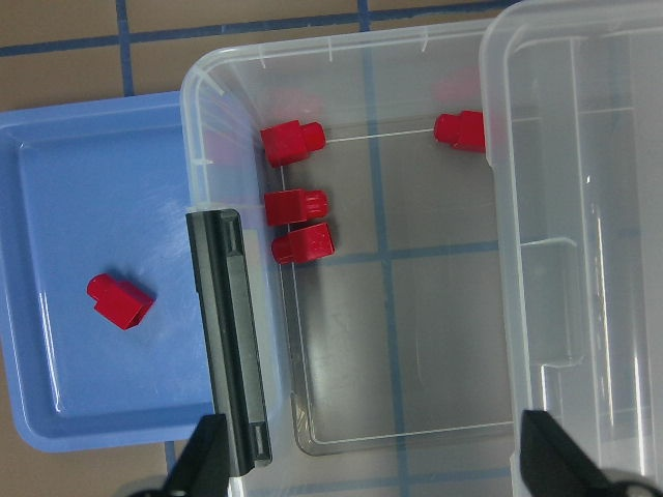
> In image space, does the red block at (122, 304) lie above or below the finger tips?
Above.
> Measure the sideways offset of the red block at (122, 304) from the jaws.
Left: 217 millimeters.
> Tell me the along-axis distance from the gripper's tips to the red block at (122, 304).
About 296 millimeters.
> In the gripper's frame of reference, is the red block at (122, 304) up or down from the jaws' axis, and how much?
Down: 29 millimeters.
